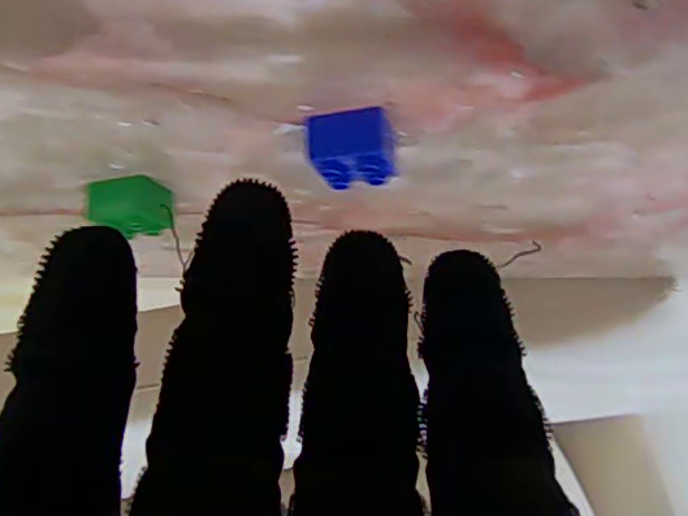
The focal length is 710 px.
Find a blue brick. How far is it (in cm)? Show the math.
Position in the image: (350, 144)
Opposite edges: (306, 154), (395, 143)
Size in pixels = sqrt((395 - 306)^2 + (154 - 143)^2) = 90 px
Physical size: about 3.6 cm
Depth = focal length * physical size / size in pixels = 710 * 3.6 / 90 = 28.4 cm
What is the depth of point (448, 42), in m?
0.236
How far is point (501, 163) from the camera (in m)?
0.348
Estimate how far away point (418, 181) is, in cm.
36.8
